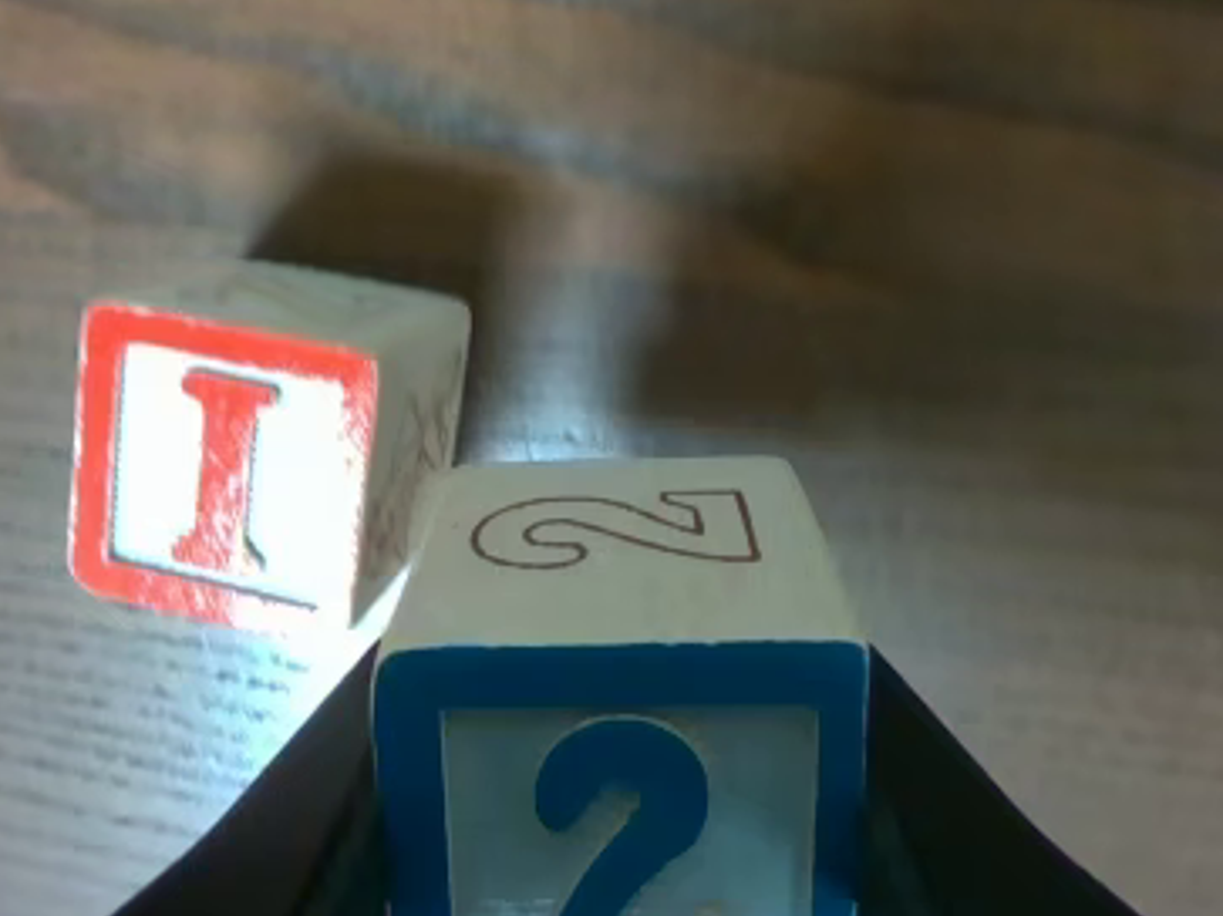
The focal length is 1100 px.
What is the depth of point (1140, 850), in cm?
12.6
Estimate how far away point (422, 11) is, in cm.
12.4
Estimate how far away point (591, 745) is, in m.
0.068
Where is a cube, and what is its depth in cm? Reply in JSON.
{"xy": [624, 651], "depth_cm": 6.8}
